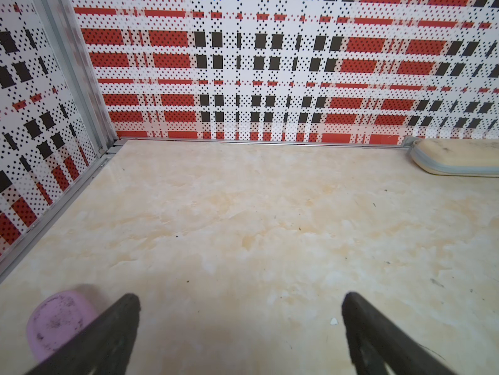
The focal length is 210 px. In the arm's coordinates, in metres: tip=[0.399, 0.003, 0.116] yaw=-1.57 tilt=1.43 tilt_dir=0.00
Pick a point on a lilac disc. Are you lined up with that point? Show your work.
Lilac disc: at (59, 321)
Going straight down, the gripper lands: below the picture
Error right in the picture ≈ -0.136 m
Error up in the picture ≈ 0.026 m
Picture right, in the arm's axes = (cos(yaw), sin(yaw)) = (cos(-1.57), sin(-1.57)) = (0.001, -1.000)
Picture up, in the arm's axes = (-sin(yaw), cos(yaw)) = (1.000, 0.001)
Move = error right × picture right + error up × picture up = -0.136 × (0.001, -1.000) + 0.026 × (1.000, 0.001) = (0.026, 0.136) m
Goal = tip + move = (0.399, 0.003) + (0.026, 0.136) = (0.425, 0.139) m
Length of the move = √(0.026² + 0.136²) = 0.138 m
Lined up (within 0.02 m)? 0.138 ≥ 0.02, so no
